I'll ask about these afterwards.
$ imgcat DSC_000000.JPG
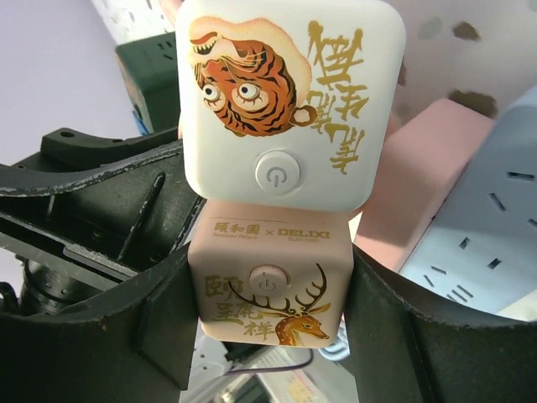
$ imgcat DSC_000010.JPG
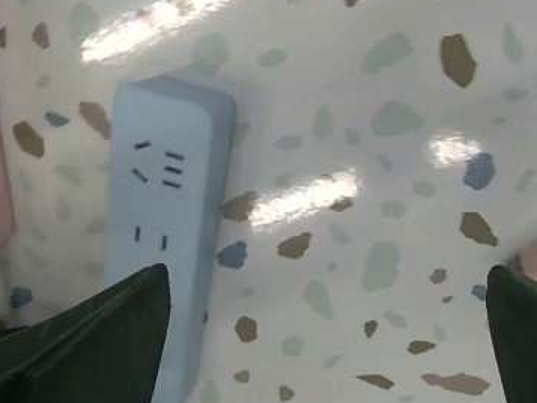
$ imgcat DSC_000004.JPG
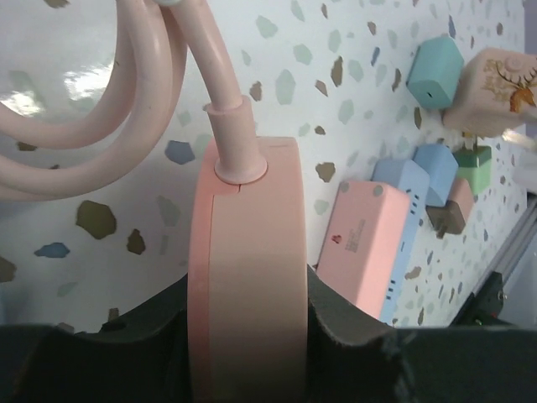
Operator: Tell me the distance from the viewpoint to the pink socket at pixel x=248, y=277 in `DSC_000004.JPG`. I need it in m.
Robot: 0.073 m.
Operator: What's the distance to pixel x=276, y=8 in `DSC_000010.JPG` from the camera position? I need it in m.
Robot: That's 0.234 m.
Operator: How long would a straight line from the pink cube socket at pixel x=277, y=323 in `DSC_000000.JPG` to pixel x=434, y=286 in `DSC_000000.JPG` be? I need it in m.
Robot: Just about 0.096 m.
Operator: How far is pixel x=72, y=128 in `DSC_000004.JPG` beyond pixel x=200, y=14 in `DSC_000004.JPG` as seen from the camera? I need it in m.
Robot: Pixel x=72, y=128 in `DSC_000004.JPG` is farther by 0.027 m.
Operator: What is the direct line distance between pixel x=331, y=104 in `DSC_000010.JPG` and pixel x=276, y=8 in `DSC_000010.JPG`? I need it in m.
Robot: roughly 0.044 m
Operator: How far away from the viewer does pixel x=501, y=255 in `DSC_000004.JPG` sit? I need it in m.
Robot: 0.492 m.
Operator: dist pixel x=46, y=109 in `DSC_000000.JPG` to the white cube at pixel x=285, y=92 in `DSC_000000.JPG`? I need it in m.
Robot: It's about 0.765 m.
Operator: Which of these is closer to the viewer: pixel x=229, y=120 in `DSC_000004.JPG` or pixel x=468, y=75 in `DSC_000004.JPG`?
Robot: Pixel x=229, y=120 in `DSC_000004.JPG`, by the look of it.
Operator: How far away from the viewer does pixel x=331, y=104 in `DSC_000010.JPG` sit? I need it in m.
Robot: The camera is 0.242 m from pixel x=331, y=104 in `DSC_000010.JPG`.
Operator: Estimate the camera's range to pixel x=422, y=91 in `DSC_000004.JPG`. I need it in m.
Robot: It's roughly 0.279 m from the lens.
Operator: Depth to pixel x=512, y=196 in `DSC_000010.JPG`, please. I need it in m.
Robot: Looks like 0.232 m.
